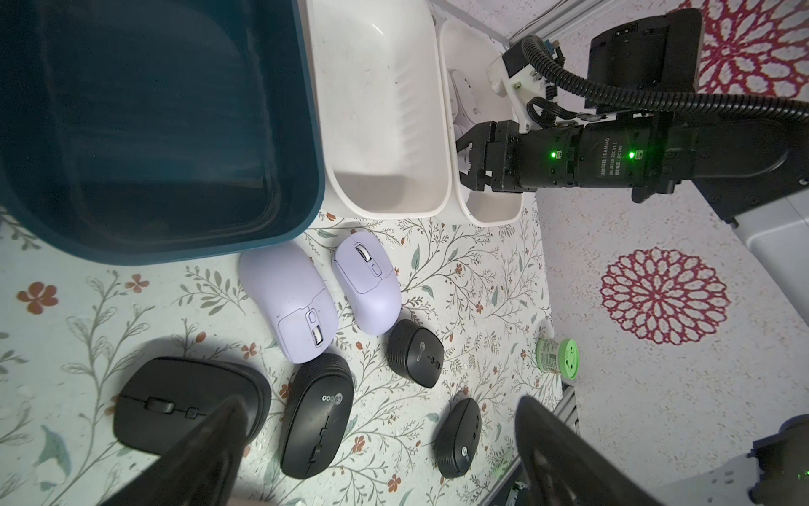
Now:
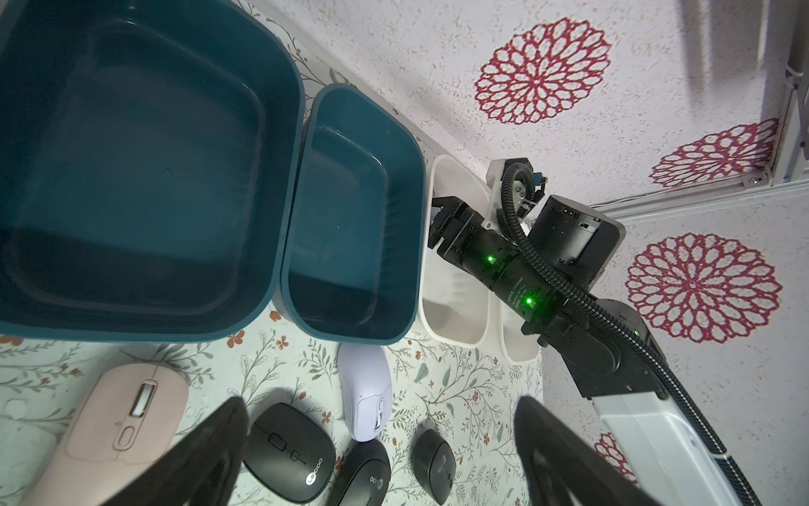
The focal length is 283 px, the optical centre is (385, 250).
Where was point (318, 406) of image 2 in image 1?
[231, 342]
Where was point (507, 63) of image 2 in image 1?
out of view
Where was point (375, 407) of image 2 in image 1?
[305, 321]
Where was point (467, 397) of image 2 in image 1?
[448, 272]
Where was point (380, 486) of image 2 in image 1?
[339, 401]
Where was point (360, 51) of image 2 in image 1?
out of view
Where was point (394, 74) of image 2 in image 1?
out of view
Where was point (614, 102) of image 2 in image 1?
out of view
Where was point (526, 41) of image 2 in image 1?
out of view
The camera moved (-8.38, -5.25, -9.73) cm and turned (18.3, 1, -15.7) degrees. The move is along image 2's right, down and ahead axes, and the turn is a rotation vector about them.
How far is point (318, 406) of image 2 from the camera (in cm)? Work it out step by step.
In image 1: (231, 342)
Lens distortion: small, but non-square pixels can throw off triangulation
Depth ≈ 30.1 cm
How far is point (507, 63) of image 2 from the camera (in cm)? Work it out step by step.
In image 1: out of view, so can't triangulate
Depth ≈ 39.3 cm
